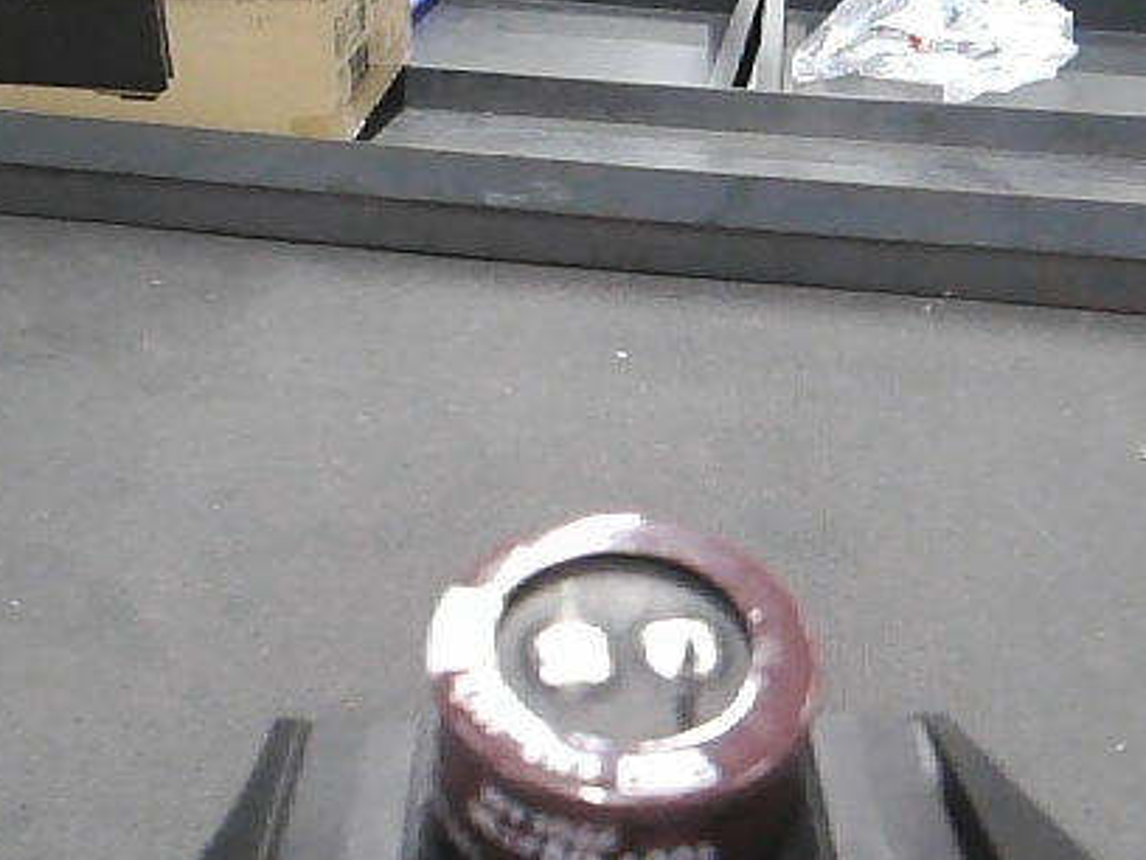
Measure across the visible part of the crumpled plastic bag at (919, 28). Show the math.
Physical span ≈ 29.0 cm
Opposite edges: (824, 18), (1078, 46)
Span in the image = √((1078 − 824)² + (46 − 18)²) = 256 px
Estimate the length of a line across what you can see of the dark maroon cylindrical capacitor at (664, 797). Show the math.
Physical span ≈ 2.7 cm
Opposite edges: (440, 811), (798, 789)
Span in the image = √((798 − 440)² + (811 − 789)²) = 359 px
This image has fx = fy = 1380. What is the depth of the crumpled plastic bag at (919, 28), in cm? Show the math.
Depth = focal length × physical span ÷ span in the image = 1380 × 29.0 ÷ 256 = 156.3 cm
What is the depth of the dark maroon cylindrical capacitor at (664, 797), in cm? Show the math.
Depth = focal length × physical span ÷ span in the image = 1380 × 2.7 ÷ 359 = 10.4 cm
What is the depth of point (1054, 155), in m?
1.163
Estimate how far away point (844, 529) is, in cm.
71.0
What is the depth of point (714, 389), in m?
0.820
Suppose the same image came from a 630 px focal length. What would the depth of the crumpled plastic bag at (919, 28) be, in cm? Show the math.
Depth = focal length × physical span ÷ span in the image = 630 × 29.0 ÷ 256 = 71.4 cm
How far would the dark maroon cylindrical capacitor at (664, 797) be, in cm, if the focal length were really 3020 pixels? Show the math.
Depth = focal length × physical span ÷ span in the image = 3020 × 2.7 ÷ 359 = 22.7 cm
